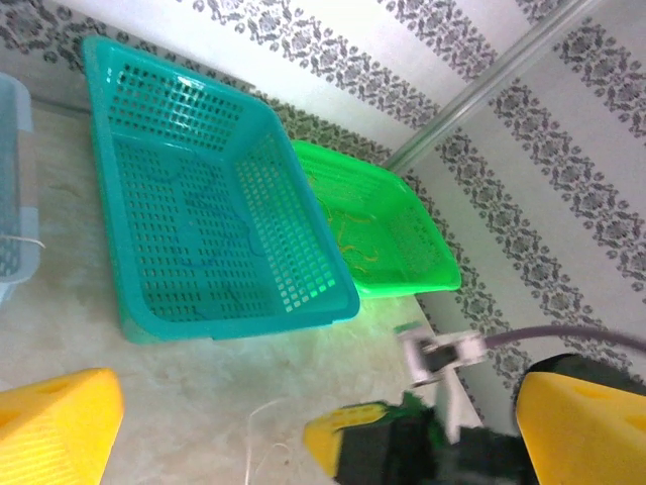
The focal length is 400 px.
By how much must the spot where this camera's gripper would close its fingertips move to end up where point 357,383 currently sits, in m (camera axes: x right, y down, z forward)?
(0.056, 0.152, 0.445)

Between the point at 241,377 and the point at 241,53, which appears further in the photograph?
the point at 241,53

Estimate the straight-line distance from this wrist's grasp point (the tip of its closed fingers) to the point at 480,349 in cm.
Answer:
21.0

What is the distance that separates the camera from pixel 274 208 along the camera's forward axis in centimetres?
54.4

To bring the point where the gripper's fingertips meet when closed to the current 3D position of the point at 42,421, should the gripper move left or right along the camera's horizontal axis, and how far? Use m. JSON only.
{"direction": "left", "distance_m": 0.049}

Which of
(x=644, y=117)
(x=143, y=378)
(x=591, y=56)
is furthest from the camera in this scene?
(x=591, y=56)

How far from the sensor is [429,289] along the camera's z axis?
63.0 cm

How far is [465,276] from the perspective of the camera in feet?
2.635

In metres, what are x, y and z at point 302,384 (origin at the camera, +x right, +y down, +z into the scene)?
(-0.017, 0.166, 0.475)

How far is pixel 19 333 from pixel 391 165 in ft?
2.494

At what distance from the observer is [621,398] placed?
77 mm

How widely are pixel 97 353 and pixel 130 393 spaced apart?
0.150ft

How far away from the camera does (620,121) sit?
2.101ft

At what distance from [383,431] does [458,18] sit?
2.091 ft

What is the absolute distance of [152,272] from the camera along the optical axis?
1.394ft

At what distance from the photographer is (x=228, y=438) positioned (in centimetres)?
37.8

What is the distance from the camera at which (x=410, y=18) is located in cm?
59.7

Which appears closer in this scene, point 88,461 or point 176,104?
point 88,461

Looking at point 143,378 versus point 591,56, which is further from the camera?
point 591,56

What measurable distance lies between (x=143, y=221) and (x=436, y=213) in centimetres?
60.9

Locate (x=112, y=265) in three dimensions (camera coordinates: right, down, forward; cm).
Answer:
(-20.6, 2.0, 40.0)

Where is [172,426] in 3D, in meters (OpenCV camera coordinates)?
(-0.128, 0.161, 0.350)

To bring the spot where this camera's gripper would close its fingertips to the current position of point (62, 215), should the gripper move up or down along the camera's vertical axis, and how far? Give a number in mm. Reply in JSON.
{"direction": "up", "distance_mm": 64}

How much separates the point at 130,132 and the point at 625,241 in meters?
0.755

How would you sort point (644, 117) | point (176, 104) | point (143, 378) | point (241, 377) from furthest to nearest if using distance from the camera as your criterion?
point (644, 117) > point (176, 104) > point (241, 377) > point (143, 378)

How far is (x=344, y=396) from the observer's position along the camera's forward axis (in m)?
0.509

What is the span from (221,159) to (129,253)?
1.083ft
